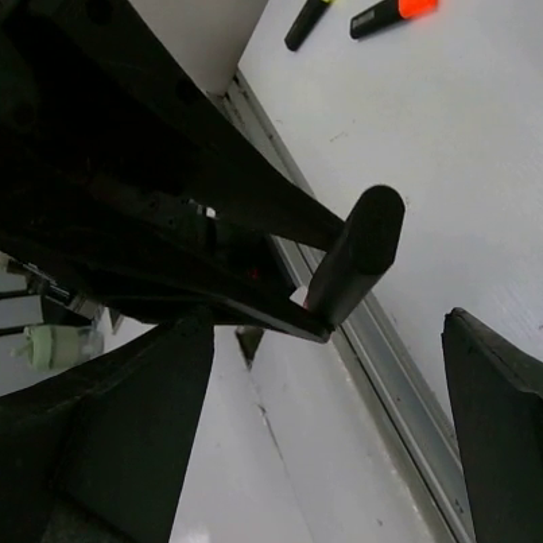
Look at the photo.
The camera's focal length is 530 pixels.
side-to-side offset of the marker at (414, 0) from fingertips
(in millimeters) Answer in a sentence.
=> To line the gripper up with the marker at (414, 0), it needs to move 62 millimeters to the right.
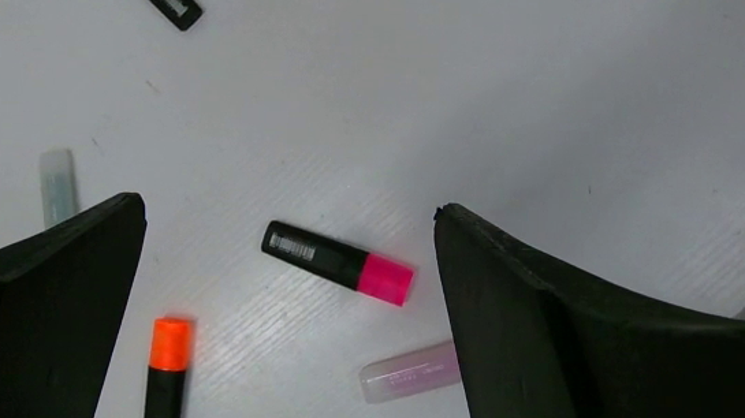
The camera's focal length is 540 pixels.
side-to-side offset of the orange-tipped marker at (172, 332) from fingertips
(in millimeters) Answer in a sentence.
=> To line the gripper up with the orange-tipped marker at (172, 332), it needs to move 89 millimeters to the left.
